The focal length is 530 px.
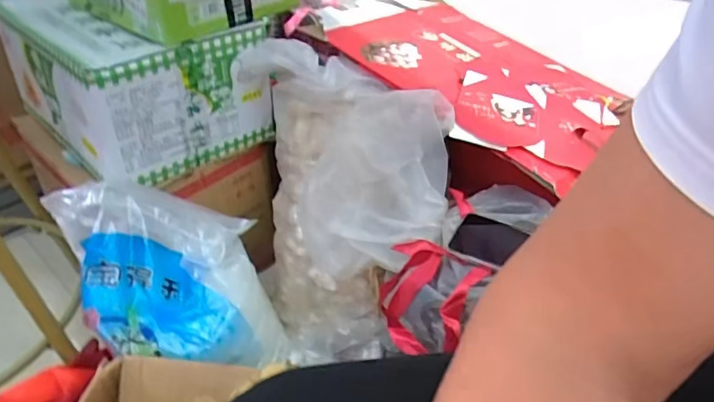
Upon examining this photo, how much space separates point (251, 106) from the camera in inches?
34.64

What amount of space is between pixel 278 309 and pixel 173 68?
0.403 m

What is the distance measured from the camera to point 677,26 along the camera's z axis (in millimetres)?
1165

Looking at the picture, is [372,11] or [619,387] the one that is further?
[372,11]

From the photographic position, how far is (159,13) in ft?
2.475

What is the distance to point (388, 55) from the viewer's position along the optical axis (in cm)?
84.8

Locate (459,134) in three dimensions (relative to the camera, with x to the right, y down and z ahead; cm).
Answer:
(13.5, -8.7, 70.1)

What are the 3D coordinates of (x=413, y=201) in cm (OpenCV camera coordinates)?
(7.6, 0.1, 72.1)

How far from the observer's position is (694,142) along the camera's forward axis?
170 millimetres

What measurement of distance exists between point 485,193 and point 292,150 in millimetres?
302

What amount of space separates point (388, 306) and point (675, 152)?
56.0 cm

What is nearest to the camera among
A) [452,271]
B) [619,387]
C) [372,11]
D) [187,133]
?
[619,387]

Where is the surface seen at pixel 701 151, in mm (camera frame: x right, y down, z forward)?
(110, -16, 169)

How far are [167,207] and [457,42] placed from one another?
562 mm

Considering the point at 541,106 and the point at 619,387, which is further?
the point at 541,106

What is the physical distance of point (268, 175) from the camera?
975 mm

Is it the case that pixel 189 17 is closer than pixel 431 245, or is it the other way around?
pixel 431 245

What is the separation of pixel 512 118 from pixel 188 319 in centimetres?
53.0

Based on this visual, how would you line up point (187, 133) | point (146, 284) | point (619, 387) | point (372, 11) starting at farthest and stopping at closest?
point (372, 11), point (187, 133), point (146, 284), point (619, 387)

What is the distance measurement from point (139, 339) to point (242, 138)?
1.183 feet

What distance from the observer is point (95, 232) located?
0.714 metres

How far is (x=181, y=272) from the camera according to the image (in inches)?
29.38

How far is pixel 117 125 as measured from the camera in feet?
2.405
